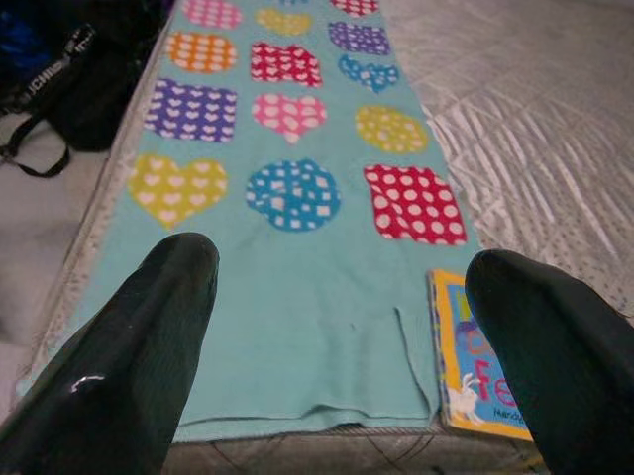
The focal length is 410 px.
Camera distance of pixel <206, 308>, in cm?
Estimated at 9.3 cm.

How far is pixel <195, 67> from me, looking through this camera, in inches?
That's 27.4 in.

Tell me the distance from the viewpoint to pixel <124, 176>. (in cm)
51.0 cm, roughly.

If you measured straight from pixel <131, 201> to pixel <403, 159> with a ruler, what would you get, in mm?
402 mm

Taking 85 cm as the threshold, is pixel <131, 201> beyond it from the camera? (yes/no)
no

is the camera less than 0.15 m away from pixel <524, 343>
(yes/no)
yes

